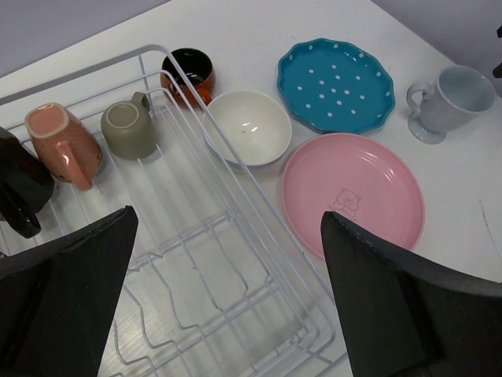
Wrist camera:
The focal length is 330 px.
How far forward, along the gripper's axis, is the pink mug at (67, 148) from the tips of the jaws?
About 166 mm.
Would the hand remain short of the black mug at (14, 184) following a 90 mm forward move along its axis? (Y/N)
Y
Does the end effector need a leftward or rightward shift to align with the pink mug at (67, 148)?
Left for the pink mug at (67, 148).
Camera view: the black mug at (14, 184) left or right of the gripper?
From what I can see, left.
